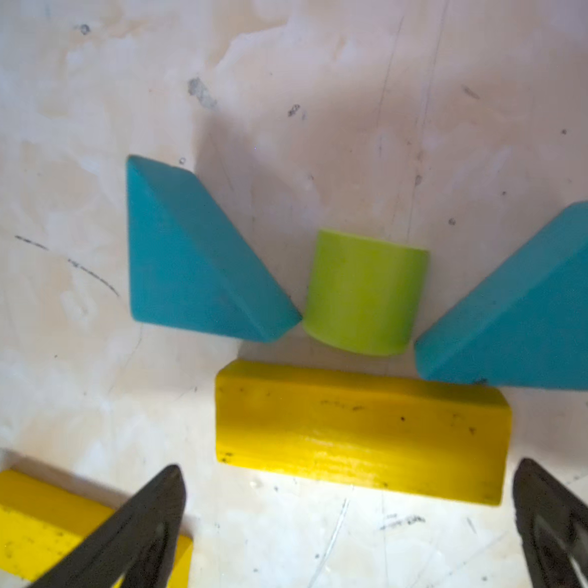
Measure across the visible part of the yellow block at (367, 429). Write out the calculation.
Actual span ~ 8.8 cm
Edge pixels: (216, 410), (507, 447)
Apparent span = sqrt((507 - 216)**2 + (447 - 410)**2) = 293 px
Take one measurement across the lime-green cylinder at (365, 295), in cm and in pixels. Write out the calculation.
Actual span ~ 3.3 cm
Edge pixels: (309, 284), (417, 306)
Apparent span = sqrt((417 - 309)**2 + (306 - 284)**2) = 110 px
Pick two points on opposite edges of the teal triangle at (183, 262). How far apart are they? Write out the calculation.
Actual span ~ 3.5 cm
Edge pixels: (130, 303), (233, 225)
Apparent span = sqrt((233 - 130)**2 + (303 - 225)**2) = 129 px
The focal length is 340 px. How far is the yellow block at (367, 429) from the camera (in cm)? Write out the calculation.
Depth = focal length * actual span / apparent span = 340 * 8.8 / 293 = 10.2 cm
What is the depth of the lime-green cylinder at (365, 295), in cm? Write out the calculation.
Depth = focal length * actual span / apparent span = 340 * 3.3 / 110 = 10.2 cm
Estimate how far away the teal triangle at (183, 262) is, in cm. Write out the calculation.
Depth = focal length * actual span / apparent span = 340 * 3.5 / 129 = 9.2 cm
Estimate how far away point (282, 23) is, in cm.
10.2
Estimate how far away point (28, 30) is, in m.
0.12
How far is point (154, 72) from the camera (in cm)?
11.1
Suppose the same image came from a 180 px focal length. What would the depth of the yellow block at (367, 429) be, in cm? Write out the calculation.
Depth = focal length * actual span / apparent span = 180 * 8.8 / 293 = 5.4 cm
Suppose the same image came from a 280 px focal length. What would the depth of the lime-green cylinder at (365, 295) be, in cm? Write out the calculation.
Depth = focal length * actual span / apparent span = 280 * 3.3 / 110 = 8.4 cm
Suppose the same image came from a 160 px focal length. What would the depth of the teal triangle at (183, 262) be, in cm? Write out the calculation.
Depth = focal length * actual span / apparent span = 160 * 3.5 / 129 = 4.3 cm
